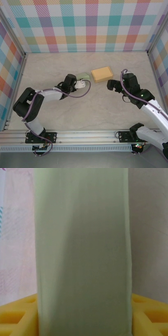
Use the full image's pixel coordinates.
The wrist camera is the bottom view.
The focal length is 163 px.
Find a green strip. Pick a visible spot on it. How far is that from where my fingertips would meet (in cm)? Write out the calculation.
Where the fingertips would meet: at (84, 301), depth ~ 9.3 cm
Green strip: at (83, 235), depth ~ 6.6 cm
Ahead = object depth - fingertip depth = 6.6 - 9.3 = -2.7 cm
Right of the fingertips ~ -0.1 cm
Down from the fingertips ~ -3.7 cm
Distance = sqrt(ahead**2 + right**2 + down**2) = sqrt((-2.7)**2 + (-0.1)**2 + (-3.7)**2) = 4.6 cm
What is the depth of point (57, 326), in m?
0.065
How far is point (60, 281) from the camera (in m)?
0.066
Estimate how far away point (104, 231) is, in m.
0.066
